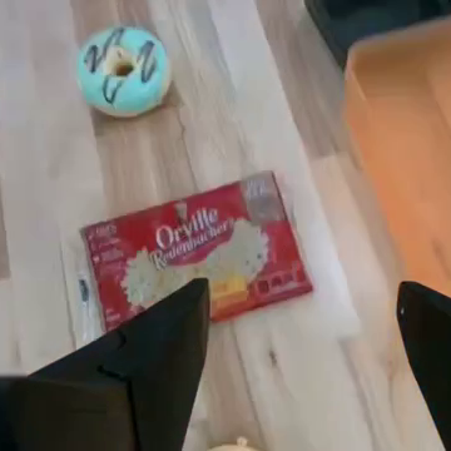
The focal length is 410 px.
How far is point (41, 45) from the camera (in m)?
0.388
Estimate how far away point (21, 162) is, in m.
0.357
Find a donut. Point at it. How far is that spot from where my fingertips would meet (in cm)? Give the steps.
Where the fingertips would meet: at (306, 296), depth ≈ 10.9 cm
Donut: at (123, 63), depth ≈ 35.2 cm
Forward = object depth − fingertip depth = 35.2 − 10.9 = 24.3 cm
Right of the fingertips ≈ -13.5 cm
Down from the fingertips ≈ -16.1 cm
Straight-line distance = √(forward² + right² + down²) = √(24.3² + (-13.5)² + (-16.1)²) = 32.1 cm
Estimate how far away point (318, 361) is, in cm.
31.4
